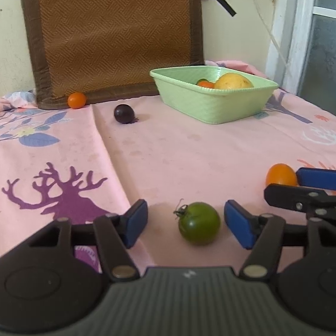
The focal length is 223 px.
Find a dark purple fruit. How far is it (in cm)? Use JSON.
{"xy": [123, 114], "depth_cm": 28.1}
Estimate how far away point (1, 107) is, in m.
0.333
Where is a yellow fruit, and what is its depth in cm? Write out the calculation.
Pixel: (233, 81)
Opposite edges: (215, 81), (249, 80)
Size in pixels = √((249 - 215)² + (81 - 80)²) = 34 px
Actual size ≈ 5.0 cm
Depth = focal length × actual size / size in pixels = 223 × 5.0 / 34 = 32.8 cm
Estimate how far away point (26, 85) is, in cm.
36.9
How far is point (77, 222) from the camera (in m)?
0.146
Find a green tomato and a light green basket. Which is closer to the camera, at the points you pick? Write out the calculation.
Green tomato: pixel (199, 223), depth ≈ 13.4 cm
Light green basket: pixel (214, 103), depth ≈ 27.8 cm
Compare the depths: 13.4 < 27.8
Closer to the camera: green tomato
